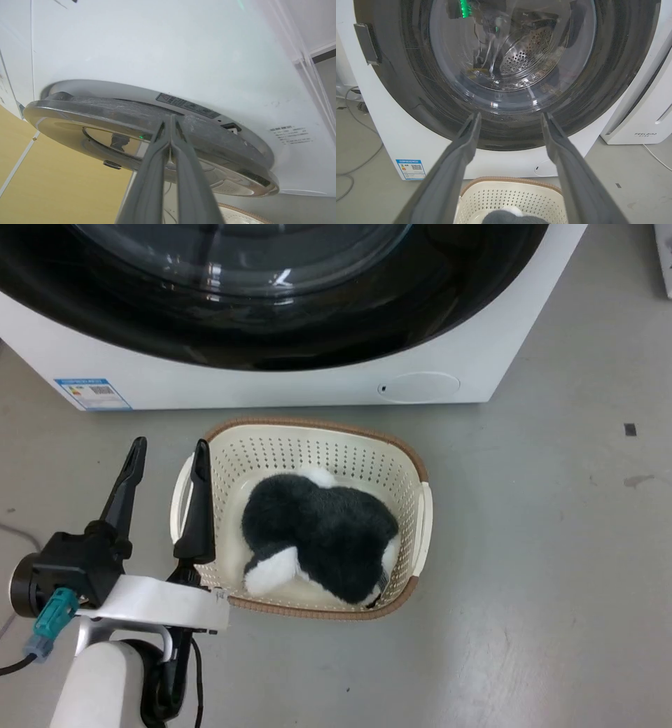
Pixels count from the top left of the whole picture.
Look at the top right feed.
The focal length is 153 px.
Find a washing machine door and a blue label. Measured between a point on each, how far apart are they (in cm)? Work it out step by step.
Washing machine door: pixel (409, 87), depth ≈ 27.9 cm
Blue label: pixel (410, 169), depth ≈ 45.6 cm
Offset across the image ≈ 25.8 cm
Depth offset = 45.6 - 27.9 = 17.7 cm
Total distance = √(offset across the image² + depth offset²) = √(25.8² + 17.7²) = 31.3 cm
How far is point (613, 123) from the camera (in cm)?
76.1
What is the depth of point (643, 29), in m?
0.247
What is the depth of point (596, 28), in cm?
28.4
